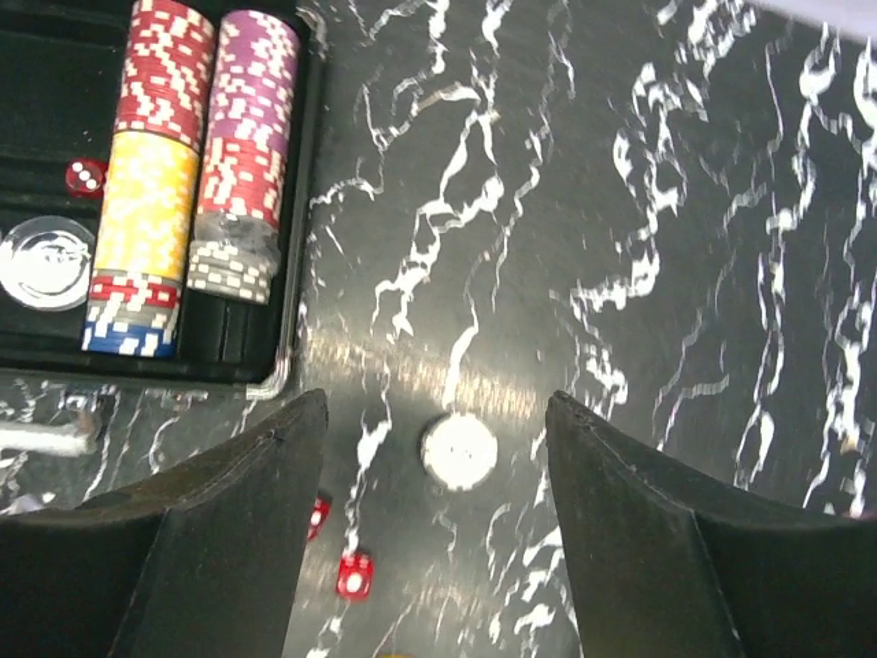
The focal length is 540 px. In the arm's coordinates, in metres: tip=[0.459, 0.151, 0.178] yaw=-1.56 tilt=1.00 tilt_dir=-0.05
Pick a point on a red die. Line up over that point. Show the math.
Red die: at (358, 568)
Where the gripper would land: (409, 405)
Gap right in the picture: about -0.026 m
Gap up in the picture: about -0.085 m
Picture right, in the arm's axes = (cos(yaw), sin(yaw)) = (cos(-1.56), sin(-1.56)) = (0.011, -1.000)
Picture up, in the arm's axes = (-sin(yaw), cos(yaw)) = (1.000, 0.011)
Move = gap right * picture right + gap up * picture up = -0.026 * (0.011, -1.000) + (-0.085) * (1.000, 0.011) = (-0.085, 0.025) m
Goal = tip + move = (0.459, 0.151) + (-0.085, 0.025) = (0.374, 0.176) m
Distance to move = sqrt((-0.085)^2 + 0.025^2) = 0.089 m
Lined up before moving (within 0.02 m)? 0.089 >= 0.02, so no
